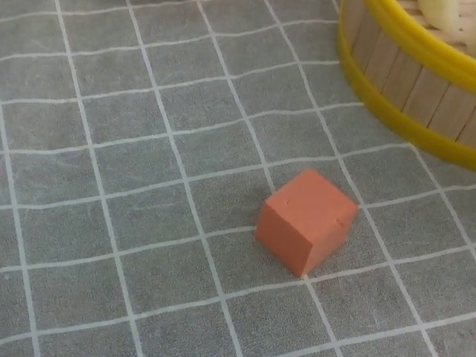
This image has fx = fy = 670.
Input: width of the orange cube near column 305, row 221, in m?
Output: 0.047 meters.
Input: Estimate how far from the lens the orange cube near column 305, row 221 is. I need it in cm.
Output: 33.1 centimeters.
